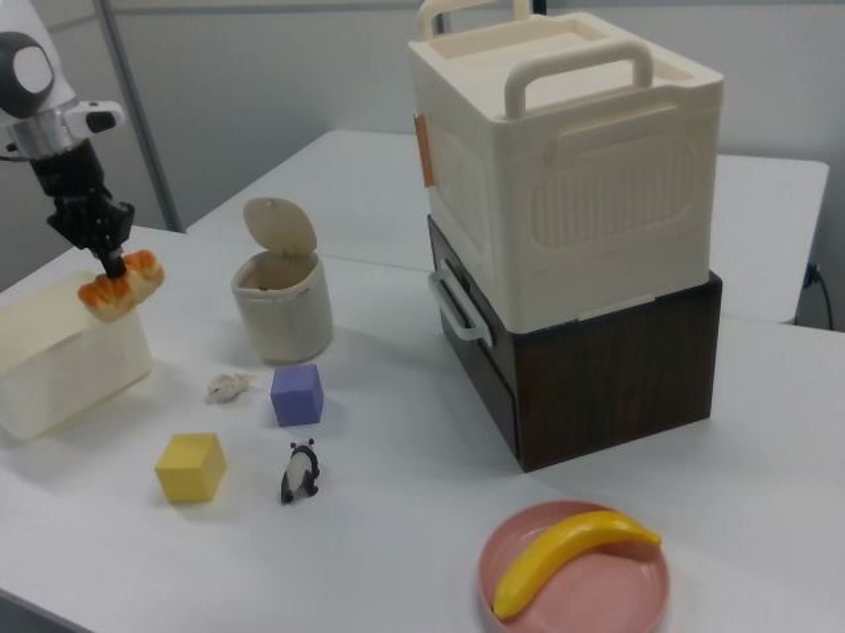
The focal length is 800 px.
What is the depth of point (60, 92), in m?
0.934
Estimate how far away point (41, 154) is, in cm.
95.8
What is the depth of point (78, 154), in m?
0.965
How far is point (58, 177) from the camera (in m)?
0.964
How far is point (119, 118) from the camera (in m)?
0.969
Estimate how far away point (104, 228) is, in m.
1.029
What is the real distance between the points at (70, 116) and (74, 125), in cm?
1.1
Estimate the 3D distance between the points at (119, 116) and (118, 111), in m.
0.006
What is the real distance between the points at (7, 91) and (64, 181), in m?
0.156
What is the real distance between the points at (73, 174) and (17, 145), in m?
0.068
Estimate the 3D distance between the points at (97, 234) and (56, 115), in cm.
15.6
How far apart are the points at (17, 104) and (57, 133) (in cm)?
9.8
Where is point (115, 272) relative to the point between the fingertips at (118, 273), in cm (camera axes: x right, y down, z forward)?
0.2, -0.1, -1.6
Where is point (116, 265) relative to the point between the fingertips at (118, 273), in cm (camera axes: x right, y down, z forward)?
0.5, -0.9, -1.7
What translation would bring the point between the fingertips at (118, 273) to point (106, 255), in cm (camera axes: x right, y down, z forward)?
-0.5, -2.3, -2.8
